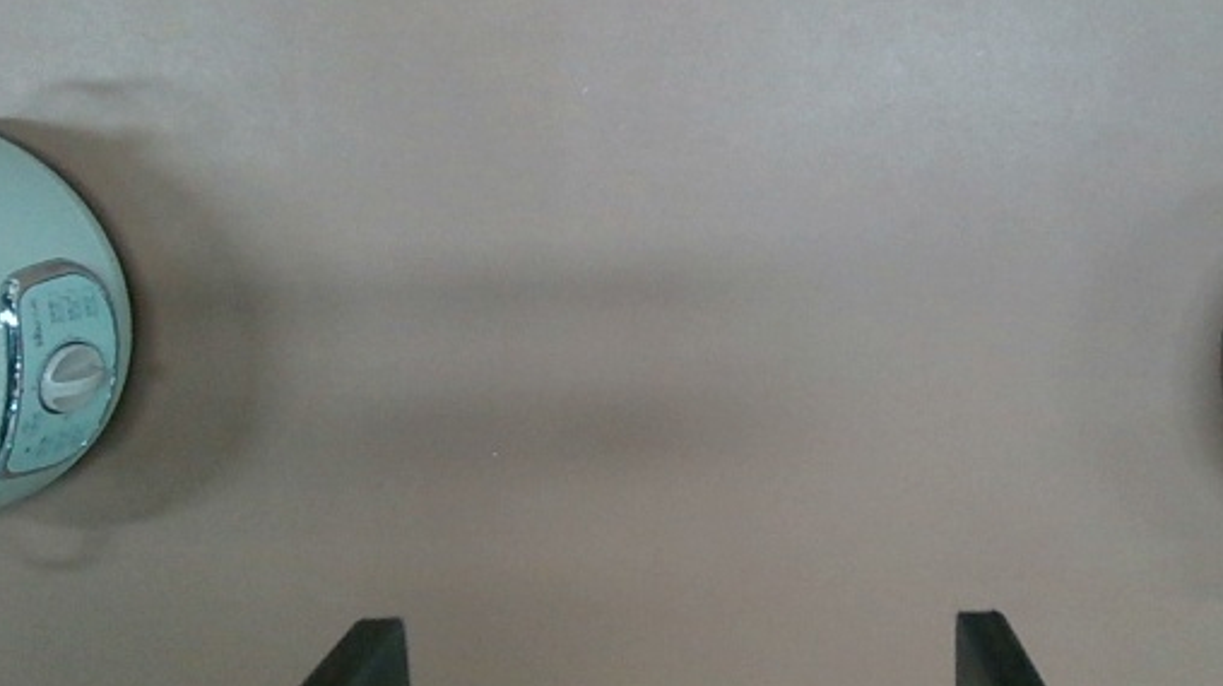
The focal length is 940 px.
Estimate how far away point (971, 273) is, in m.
0.574
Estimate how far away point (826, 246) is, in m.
0.574
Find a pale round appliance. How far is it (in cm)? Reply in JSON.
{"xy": [49, 285], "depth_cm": 50.3}
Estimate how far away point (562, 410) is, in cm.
59.5
